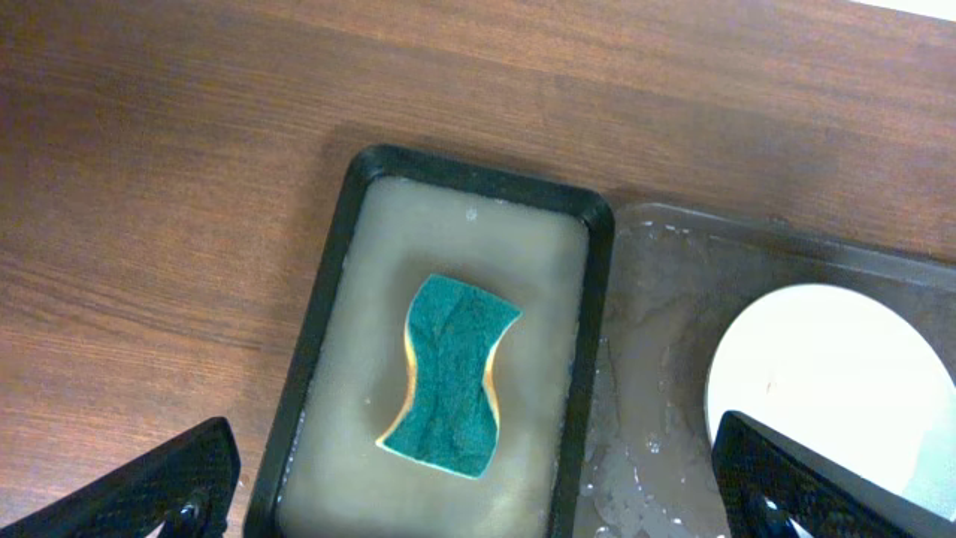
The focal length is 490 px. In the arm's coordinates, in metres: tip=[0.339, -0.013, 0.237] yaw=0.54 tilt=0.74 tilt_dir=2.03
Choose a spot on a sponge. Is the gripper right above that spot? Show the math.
Sponge: pixel (439, 434)
Where the gripper would land: (449, 421)
Gap right in the picture ≈ -0.006 m
Gap up in the picture ≈ -0.008 m
Picture right, in the arm's axes = (cos(yaw), sin(yaw)) = (cos(0.54), sin(0.54)) = (0.858, 0.514)
Picture up, in the arm's axes = (-sin(yaw), cos(yaw)) = (-0.514, 0.858)
Move = gap right * picture right + gap up * picture up = -0.006 * (0.858, 0.514) + (-0.008) * (-0.514, 0.858) = (-0.001, -0.010) m
Goal = tip + move = (0.339, -0.013) + (-0.001, -0.010) = (0.338, -0.023) m
Length of the move = sqrt((-0.001)^2 + (-0.010)^2) = 0.010 m
Lined up (within 0.02 m)? 0.010 < 0.02, so yes
